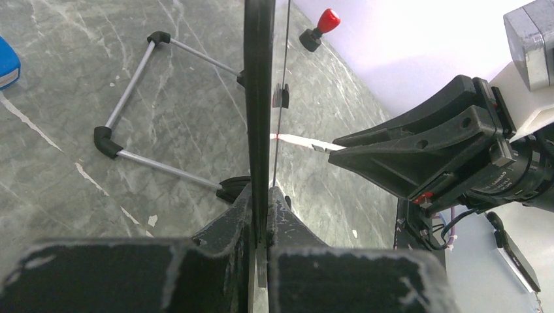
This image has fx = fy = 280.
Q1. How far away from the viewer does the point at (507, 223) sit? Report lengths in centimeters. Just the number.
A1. 88

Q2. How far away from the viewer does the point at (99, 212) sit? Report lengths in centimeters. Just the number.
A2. 18

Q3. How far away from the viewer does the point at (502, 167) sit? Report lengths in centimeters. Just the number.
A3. 19

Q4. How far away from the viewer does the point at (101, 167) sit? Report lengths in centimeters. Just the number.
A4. 20

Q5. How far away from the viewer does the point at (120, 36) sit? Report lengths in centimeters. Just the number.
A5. 26

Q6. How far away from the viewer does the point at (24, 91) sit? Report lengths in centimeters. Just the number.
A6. 19

